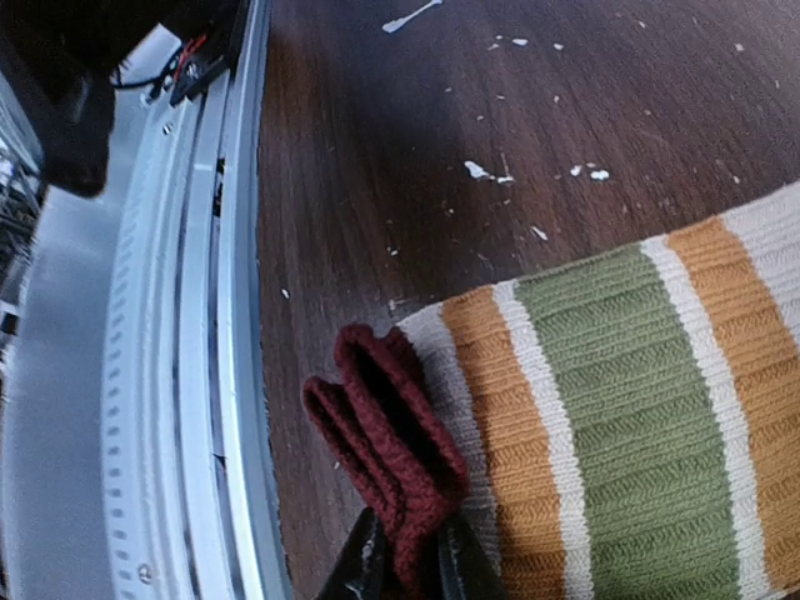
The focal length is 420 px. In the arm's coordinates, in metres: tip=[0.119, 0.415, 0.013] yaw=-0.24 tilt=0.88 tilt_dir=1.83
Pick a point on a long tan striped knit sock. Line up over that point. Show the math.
Long tan striped knit sock: at (615, 393)
Spot straight below the gripper: (428, 519)
Offset right in the image ≈ 0.049 m
Offset up in the image ≈ 0.028 m
Image right, in the arm's axes = (cos(yaw), sin(yaw)) = (cos(-0.24), sin(-0.24)) = (0.971, -0.238)
Image up, in the arm's axes = (-sin(yaw), cos(yaw)) = (0.238, 0.971)
Move = offset right * image right + offset up * image up = 0.049 * (0.971, -0.238) + 0.028 * (0.238, 0.971) = (0.054, 0.016) m
New position = tip + move = (0.119, 0.415) + (0.054, 0.016) = (0.173, 0.431) m
Length of the move = sqrt(0.054^2 + 0.016^2) = 0.056 m
Already lined up (within 0.02 m)? 0.056 >= 0.02, so no
